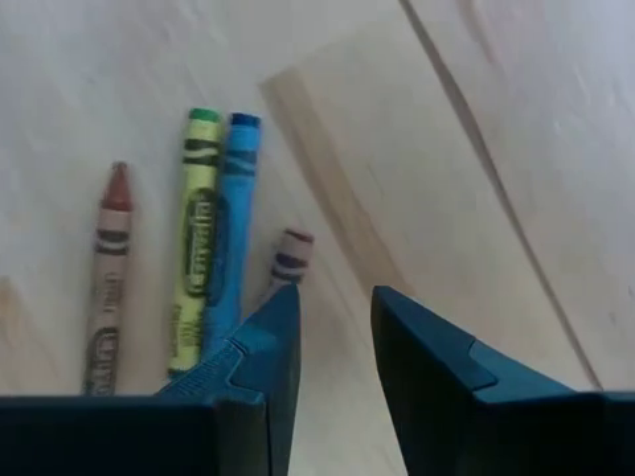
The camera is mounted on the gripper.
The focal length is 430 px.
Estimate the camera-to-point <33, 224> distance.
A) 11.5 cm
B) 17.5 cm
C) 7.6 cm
A)

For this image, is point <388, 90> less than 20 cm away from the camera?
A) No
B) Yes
B)

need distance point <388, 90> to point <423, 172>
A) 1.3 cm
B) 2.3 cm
B)

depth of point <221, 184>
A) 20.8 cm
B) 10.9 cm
B)

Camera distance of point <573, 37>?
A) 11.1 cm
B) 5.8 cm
A)

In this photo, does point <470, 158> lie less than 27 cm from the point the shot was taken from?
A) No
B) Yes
B)

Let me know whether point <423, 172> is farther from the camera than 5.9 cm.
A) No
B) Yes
B)

